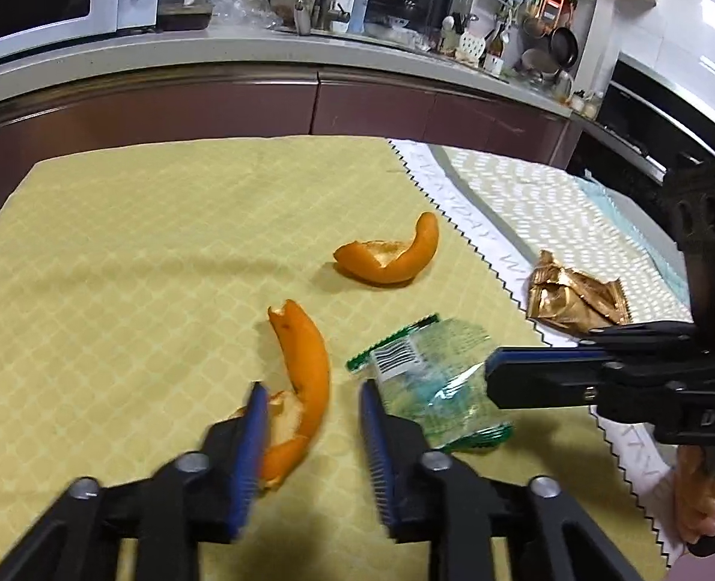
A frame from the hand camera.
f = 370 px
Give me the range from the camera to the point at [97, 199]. 20.8 cm
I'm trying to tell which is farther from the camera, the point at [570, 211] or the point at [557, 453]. the point at [570, 211]
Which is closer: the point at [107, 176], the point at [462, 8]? the point at [107, 176]
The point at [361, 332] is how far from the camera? 18.4 cm
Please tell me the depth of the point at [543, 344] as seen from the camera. 21.7 cm
